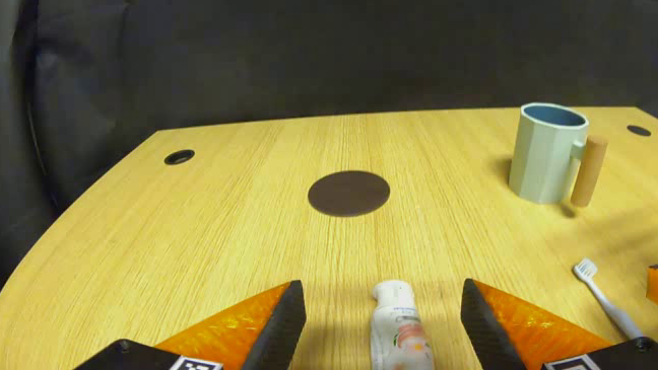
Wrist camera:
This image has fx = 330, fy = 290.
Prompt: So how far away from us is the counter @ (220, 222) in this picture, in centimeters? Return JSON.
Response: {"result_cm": 31.6}

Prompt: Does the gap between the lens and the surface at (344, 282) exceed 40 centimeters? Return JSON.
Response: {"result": false}

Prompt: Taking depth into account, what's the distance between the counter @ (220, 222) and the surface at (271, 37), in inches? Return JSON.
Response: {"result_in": 15.4}

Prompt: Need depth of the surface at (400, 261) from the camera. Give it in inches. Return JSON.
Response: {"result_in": 9.7}

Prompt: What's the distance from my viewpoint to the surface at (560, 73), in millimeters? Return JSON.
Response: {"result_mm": 494}

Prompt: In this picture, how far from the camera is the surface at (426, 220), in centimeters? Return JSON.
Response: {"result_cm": 28.5}

